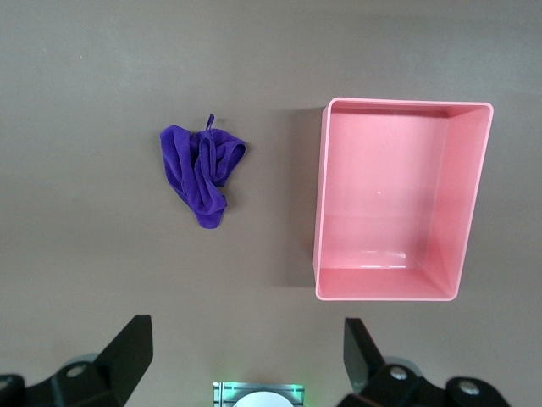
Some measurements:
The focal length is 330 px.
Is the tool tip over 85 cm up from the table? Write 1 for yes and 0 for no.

0

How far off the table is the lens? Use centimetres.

58.0 cm

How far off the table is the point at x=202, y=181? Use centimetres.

3.9 cm

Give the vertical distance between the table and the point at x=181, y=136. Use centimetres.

4.6 cm

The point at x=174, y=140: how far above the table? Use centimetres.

4.5 cm

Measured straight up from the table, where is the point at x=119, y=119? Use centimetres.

0.0 cm

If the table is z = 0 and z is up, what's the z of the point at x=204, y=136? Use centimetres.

2.1 cm

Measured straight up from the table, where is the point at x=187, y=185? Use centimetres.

4.5 cm

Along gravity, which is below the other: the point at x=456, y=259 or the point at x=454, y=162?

the point at x=454, y=162

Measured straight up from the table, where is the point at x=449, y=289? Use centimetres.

9.1 cm

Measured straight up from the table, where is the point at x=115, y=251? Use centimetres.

0.0 cm

